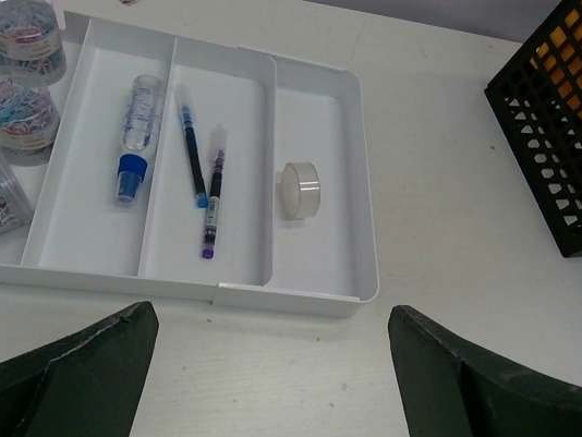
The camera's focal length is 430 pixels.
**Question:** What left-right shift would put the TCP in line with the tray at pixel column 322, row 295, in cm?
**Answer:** Right 3.3 centimetres.

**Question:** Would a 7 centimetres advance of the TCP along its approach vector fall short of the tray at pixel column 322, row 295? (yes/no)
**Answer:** Yes.

